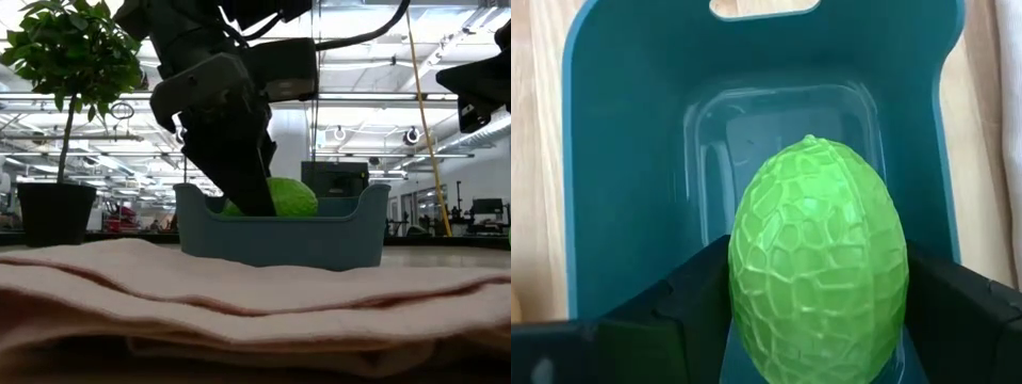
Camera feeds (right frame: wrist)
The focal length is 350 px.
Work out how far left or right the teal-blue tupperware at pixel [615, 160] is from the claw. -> Around 6.0cm left.
